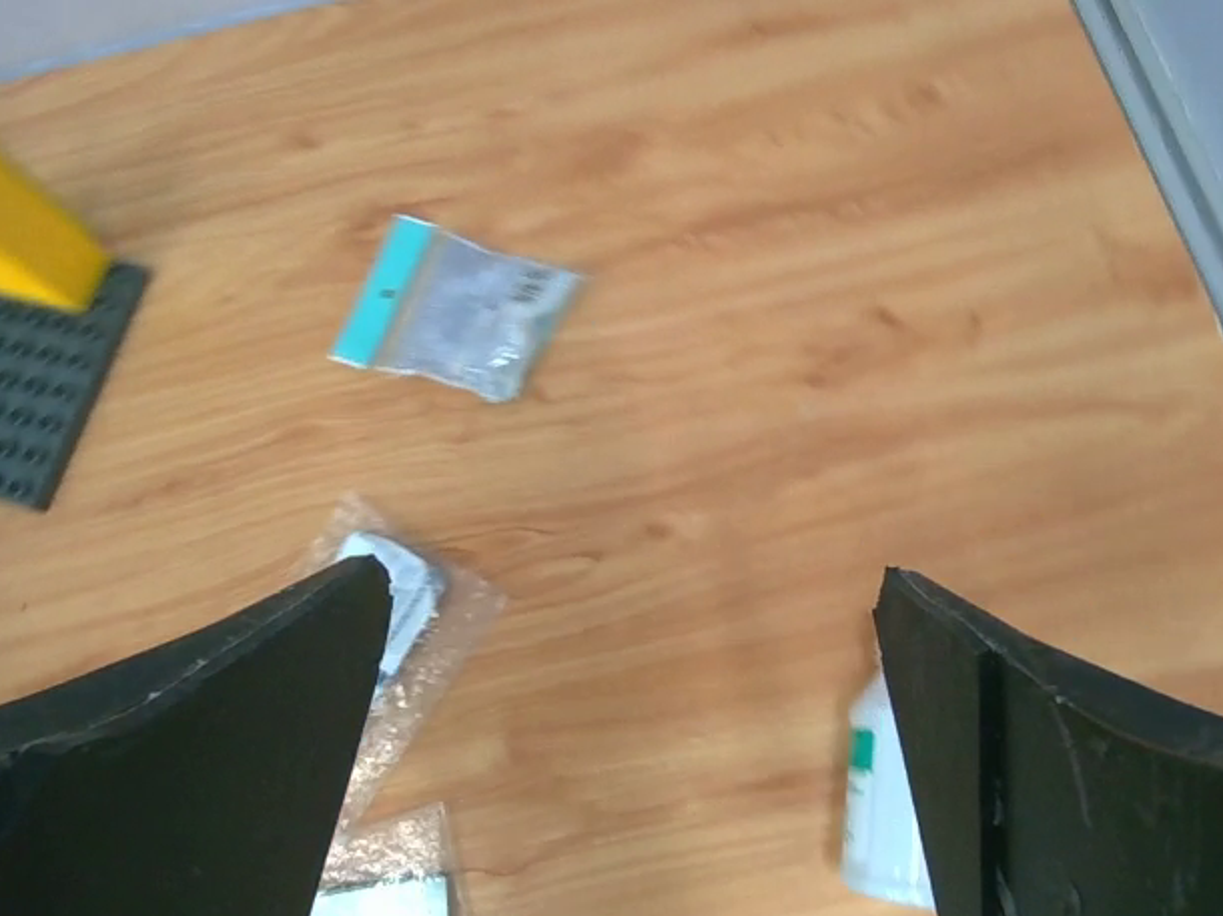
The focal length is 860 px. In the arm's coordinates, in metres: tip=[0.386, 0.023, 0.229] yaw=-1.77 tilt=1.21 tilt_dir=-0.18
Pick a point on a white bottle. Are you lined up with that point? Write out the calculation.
White bottle: at (881, 826)
Where the gripper would land if lowered vertically: (686, 689)
Gap right in the image ≈ 0.067 m
Gap up in the image ≈ -0.051 m
Image right, in the arm's axes = (cos(yaw), sin(yaw)) = (cos(-1.77), sin(-1.77)) = (-0.198, -0.980)
Image up, in the arm's axes = (-sin(yaw), cos(yaw)) = (0.980, -0.198)
Move = gap right · image right + gap up · image up = 0.067 · (-0.198, -0.980) + (-0.051) · (0.980, -0.198) = (-0.063, -0.056) m
Target = tip + move = (0.386, 0.023) + (-0.063, -0.056) = (0.323, -0.033) m
Distance to move = √((-0.063)² + (-0.056)²) = 0.084 m
Lined up (within 0.02 m)? 0.084 ≥ 0.02, so no
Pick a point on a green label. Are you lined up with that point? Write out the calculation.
Green label: at (857, 732)
Where the gripper would land if lowered vertically: (686, 689)
Gap right in the image ≈ 0.063 m
Gap up in the image ≈ -0.019 m
Image right, in the arm's axes = (cos(yaw), sin(yaw)) = (cos(-1.77), sin(-1.77)) = (-0.198, -0.980)
Image up, in the arm's axes = (-sin(yaw), cos(yaw)) = (0.980, -0.198)
Move = gap right · image right + gap up · image up = 0.063 · (-0.198, -0.980) + (-0.019) · (0.980, -0.198) = (-0.031, -0.058) m
Target = tip + move = (0.386, 0.023) + (-0.031, -0.058) = (0.355, -0.035) m
Distance to move = √((-0.031)² + (-0.058)²) = 0.066 m
Lined up (within 0.02 m)? 0.066 ≥ 0.02, so no
